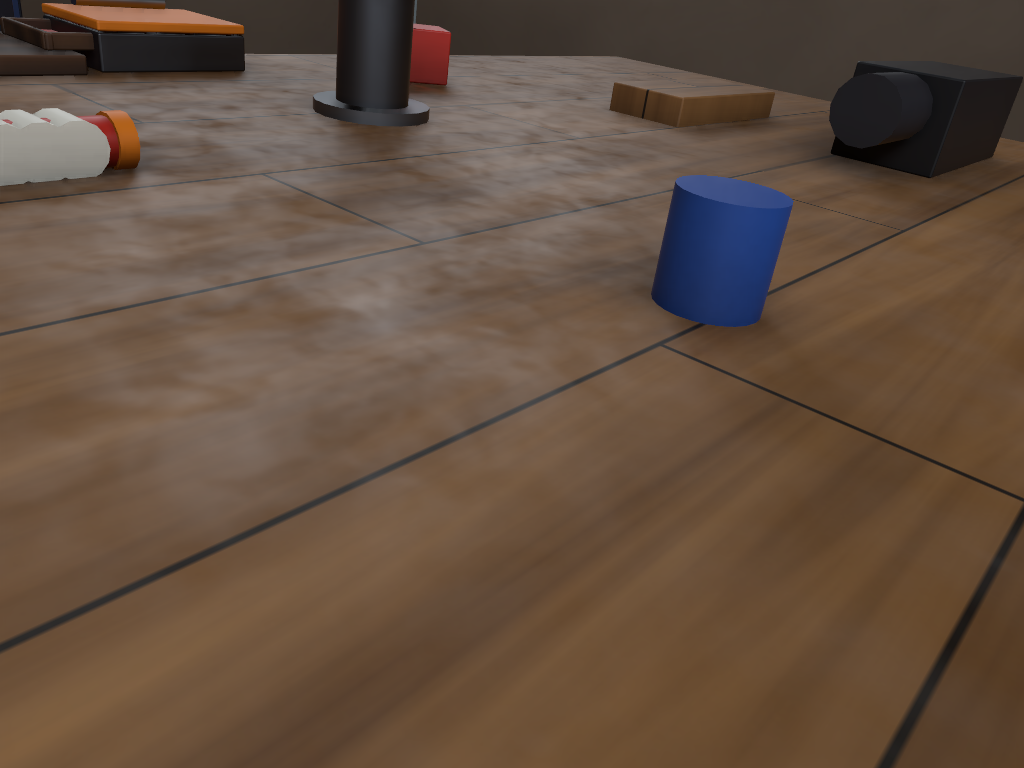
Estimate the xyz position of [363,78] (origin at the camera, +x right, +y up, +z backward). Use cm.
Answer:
(-11.0, 22.6, -60.7)

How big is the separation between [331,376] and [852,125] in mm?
549

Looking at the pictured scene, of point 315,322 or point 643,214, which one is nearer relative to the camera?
point 315,322

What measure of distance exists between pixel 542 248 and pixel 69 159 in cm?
23.4

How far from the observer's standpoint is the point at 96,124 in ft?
1.34

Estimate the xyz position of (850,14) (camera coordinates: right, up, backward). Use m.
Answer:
(0.834, 0.910, -2.021)

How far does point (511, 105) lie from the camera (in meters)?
0.76

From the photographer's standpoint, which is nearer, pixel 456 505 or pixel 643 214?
pixel 456 505

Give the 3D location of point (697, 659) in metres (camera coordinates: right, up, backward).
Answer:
(0.038, -0.057, -0.170)

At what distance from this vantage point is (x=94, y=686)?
146 millimetres

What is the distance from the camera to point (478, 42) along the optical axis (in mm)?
2799

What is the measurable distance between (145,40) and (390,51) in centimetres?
22.3

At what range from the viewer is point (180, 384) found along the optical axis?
0.795 ft

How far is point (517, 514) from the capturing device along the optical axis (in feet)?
0.68

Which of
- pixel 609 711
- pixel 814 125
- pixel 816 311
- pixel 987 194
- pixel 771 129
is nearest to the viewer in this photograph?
pixel 609 711

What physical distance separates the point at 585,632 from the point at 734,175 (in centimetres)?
50.5

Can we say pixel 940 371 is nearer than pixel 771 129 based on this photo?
Yes

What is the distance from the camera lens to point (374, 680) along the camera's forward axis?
0.15 metres

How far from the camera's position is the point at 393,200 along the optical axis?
44.0 centimetres

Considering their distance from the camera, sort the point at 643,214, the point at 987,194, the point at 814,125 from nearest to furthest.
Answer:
the point at 643,214 < the point at 987,194 < the point at 814,125

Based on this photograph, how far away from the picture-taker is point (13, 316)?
0.27m

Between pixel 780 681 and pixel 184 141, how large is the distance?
462 mm

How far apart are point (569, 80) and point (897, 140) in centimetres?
42.4
